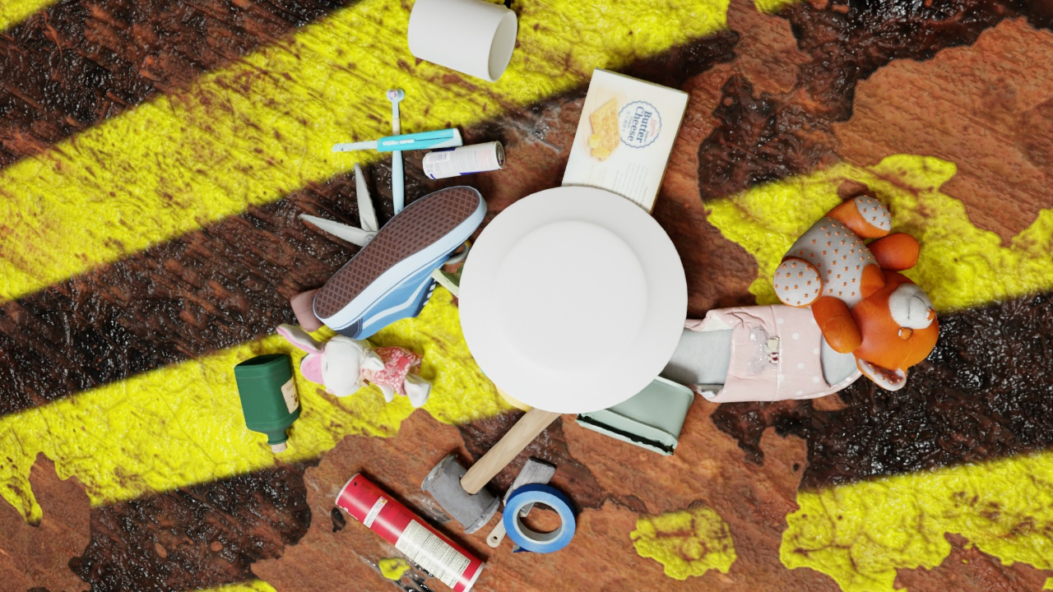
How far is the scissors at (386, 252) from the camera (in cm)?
94.4
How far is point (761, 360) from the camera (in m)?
0.809
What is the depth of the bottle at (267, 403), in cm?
103.5
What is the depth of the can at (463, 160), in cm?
89.3
